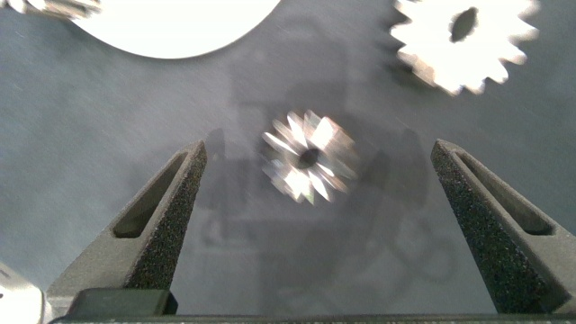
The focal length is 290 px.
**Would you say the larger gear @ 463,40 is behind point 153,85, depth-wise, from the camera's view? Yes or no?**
No

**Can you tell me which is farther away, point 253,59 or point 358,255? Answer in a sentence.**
As for point 253,59 and point 358,255, the farther away is point 358,255.

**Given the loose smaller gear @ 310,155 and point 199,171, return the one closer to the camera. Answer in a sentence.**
Comparing how far the loose smaller gear @ 310,155 and point 199,171 are from the camera, the nearer is point 199,171.

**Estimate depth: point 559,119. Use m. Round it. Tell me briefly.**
The depth of point 559,119 is 0.15m.

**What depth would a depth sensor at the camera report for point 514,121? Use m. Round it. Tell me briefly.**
Point 514,121 is at a depth of 0.15m.

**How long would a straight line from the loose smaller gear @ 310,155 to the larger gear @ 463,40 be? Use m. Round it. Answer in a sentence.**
The loose smaller gear @ 310,155 and the larger gear @ 463,40 are 0.08m apart.

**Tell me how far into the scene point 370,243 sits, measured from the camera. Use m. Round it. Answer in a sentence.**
Relative to the camera, point 370,243 sits at a depth of 0.18m.

